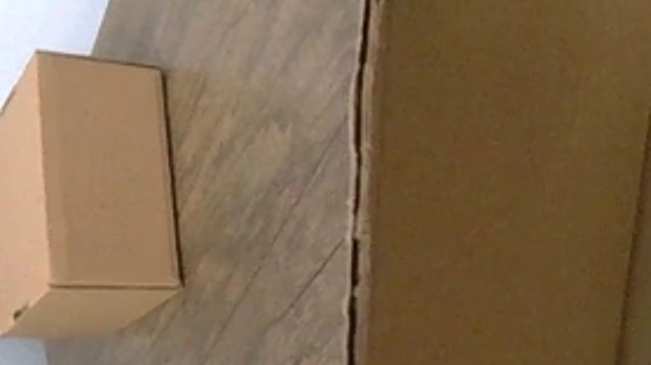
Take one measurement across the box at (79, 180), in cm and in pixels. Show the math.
Actual size ≈ 13.3 cm
Endpoints: (72, 57), (88, 333)
Size in pixels = sqrt((88 - 72)^2 + (333 - 57)^2) = 276 px
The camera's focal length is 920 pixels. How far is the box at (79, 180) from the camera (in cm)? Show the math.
Depth = focal length * actual size / size in pixels = 920 * 13.3 / 276 = 44.3 cm
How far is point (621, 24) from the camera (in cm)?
16.4
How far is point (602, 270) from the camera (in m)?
0.175
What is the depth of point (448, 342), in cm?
13.8
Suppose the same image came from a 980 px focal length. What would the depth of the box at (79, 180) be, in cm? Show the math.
Depth = focal length * actual size / size in pixels = 980 * 13.3 / 276 = 47.2 cm
